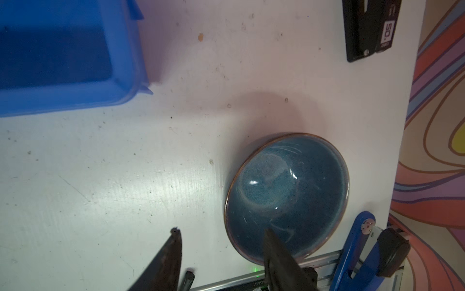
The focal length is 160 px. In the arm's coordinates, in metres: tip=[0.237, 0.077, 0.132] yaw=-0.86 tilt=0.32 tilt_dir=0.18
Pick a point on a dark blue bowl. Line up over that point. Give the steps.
Dark blue bowl: at (286, 191)
Spot straight below the gripper: (206, 167)
Gap right in the picture ≈ 0.114 m
Gap up in the picture ≈ -0.040 m
Picture right, in the arm's axes = (cos(yaw), sin(yaw)) = (cos(-0.86), sin(-0.86)) = (0.652, -0.758)
Picture up, in the arm's axes = (-sin(yaw), cos(yaw)) = (0.758, 0.652)
Move = gap right × picture right + gap up × picture up = 0.114 × (0.652, -0.758) + (-0.040) × (0.758, 0.652) = (0.044, -0.112) m
New position = tip + move = (0.237, 0.077) + (0.044, -0.112) = (0.281, -0.035) m
Distance to move = √(0.044² + (-0.112)²) = 0.120 m
Already lined up (within 0.02 m)? 0.120 ≥ 0.02, so no
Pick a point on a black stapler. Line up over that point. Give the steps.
Black stapler: at (370, 27)
Spot straight below the gripper: (206, 167)
Gap right in the picture ≈ 0.190 m
Gap up in the picture ≈ 0.155 m
Picture right, in the arm's axes = (cos(yaw), sin(yaw)) = (cos(-0.86), sin(-0.86)) = (0.652, -0.758)
Picture up, in the arm's axes = (-sin(yaw), cos(yaw)) = (0.758, 0.652)
Move = gap right × picture right + gap up × picture up = 0.190 × (0.652, -0.758) + 0.155 × (0.758, 0.652) = (0.241, -0.043) m
New position = tip + move = (0.237, 0.077) + (0.241, -0.043) = (0.478, 0.034) m
Distance to move = √(0.241² + (-0.043)²) = 0.245 m
Already lined up (within 0.02 m)? 0.245 ≥ 0.02, so no
